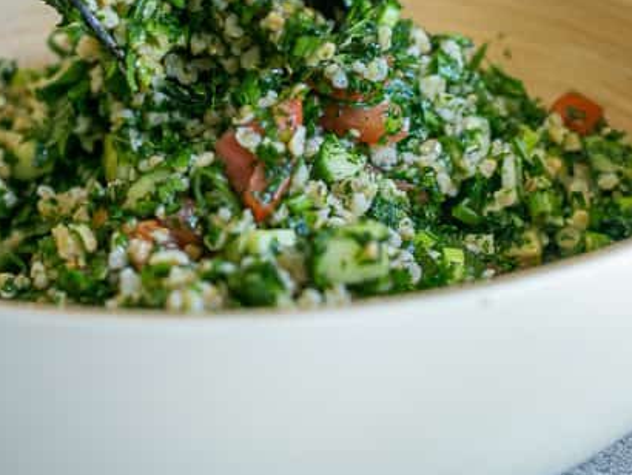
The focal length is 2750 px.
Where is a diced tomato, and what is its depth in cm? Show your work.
Position in the image: (253, 167)
Edge pixels: (244, 202), (282, 101)
Size in pixels = √((282 - 244)² + (202 - 101)²) = 108 px
Real size ≈ 2.4 cm
Distance from the camera = focal length × real size / size in pixels = 2750 × 2.4 / 108 = 61.1 cm
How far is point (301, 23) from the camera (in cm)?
61.9
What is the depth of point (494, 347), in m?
0.512
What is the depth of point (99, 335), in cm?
50.2
